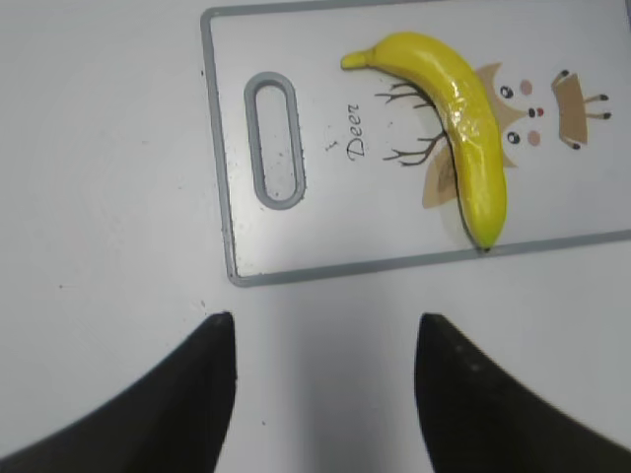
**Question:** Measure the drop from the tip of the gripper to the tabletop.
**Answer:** The drop is 0.258 m.

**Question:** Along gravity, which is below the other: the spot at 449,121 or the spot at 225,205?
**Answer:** It's the spot at 225,205.

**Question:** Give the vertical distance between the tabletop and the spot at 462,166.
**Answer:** It's 0.027 m up.

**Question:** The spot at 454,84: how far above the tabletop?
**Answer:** It's 0.036 m up.

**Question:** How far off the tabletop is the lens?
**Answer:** The camera is at 0.379 m.

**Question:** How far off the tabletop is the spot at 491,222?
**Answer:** It's 0.032 m up.

